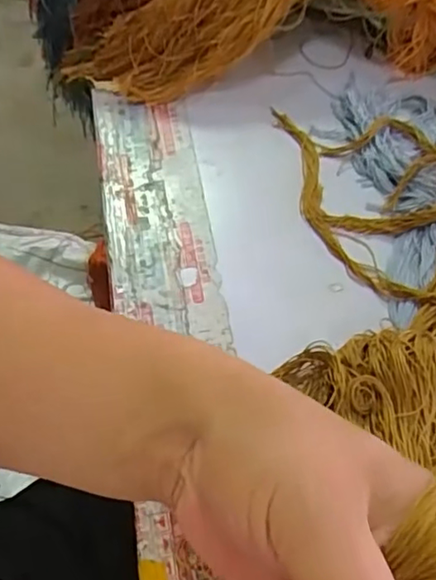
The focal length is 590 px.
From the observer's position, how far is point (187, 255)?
47.6cm

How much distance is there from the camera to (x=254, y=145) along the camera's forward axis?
0.55 m

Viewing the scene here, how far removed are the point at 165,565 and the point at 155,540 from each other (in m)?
0.02

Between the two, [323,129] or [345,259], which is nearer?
[345,259]

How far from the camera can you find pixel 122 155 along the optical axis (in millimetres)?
542

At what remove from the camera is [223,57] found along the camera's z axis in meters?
0.57

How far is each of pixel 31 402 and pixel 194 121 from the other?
394 mm

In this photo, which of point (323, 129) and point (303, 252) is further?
point (323, 129)

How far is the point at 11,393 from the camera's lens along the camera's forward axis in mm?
230

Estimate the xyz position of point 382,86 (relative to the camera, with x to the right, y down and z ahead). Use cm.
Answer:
(15.6, -18.7, 59.6)

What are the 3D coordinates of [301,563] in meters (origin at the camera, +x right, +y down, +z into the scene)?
(0.021, 0.067, 0.136)

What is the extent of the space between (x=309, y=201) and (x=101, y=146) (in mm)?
188

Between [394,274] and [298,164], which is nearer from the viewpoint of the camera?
[394,274]

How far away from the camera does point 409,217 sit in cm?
48.1

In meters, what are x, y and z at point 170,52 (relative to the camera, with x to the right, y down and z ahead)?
(-0.041, -0.206, 0.574)

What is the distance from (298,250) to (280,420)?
318mm

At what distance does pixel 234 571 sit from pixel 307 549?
6.4cm

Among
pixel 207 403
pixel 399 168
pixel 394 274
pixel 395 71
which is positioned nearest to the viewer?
pixel 207 403

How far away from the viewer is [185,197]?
50.8cm

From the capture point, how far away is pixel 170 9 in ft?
1.82

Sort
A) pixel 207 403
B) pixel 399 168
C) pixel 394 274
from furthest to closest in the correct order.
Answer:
pixel 399 168 → pixel 394 274 → pixel 207 403

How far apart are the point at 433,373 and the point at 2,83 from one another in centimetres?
147.5

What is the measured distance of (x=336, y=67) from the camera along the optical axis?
0.62m
